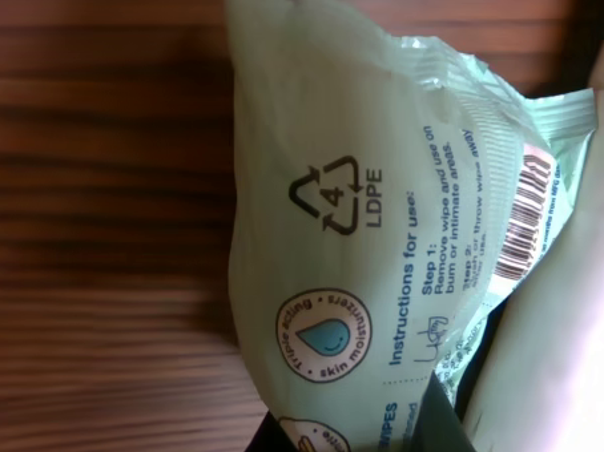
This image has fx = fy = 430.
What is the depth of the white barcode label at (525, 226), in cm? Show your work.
Physical size ≈ 3.4 cm
Edges: (508, 294), (545, 152)
Size in pixels = √((545 − 508)² + (294 − 152)²) = 147 px
Depth = focal length × physical size ÷ size in pixels = 430 × 3.4 ÷ 147 = 9.9 cm
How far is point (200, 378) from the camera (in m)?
0.112
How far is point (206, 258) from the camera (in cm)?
10.2
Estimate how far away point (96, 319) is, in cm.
10.2
